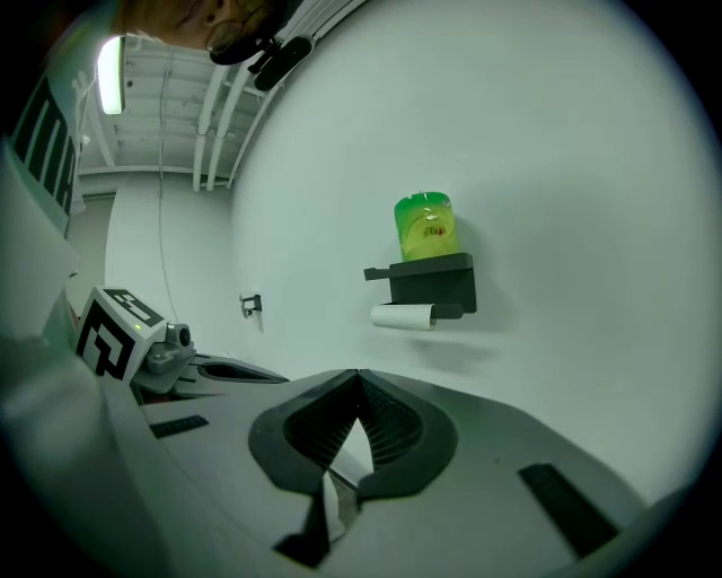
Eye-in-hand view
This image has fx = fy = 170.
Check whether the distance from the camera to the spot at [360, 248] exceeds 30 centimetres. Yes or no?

yes

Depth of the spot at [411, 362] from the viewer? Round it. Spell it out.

thirty-six centimetres

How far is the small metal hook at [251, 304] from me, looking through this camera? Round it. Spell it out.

one hundred seven centimetres

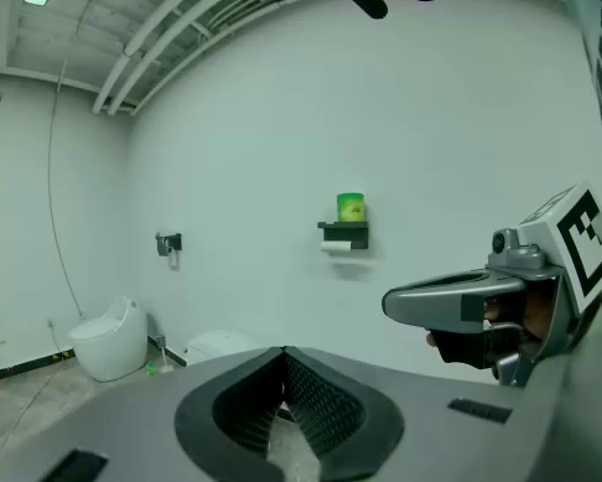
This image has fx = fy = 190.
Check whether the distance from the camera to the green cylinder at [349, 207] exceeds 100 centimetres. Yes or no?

no

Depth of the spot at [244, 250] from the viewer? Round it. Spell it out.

ninety-one centimetres

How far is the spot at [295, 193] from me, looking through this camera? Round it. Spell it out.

seventy-nine centimetres

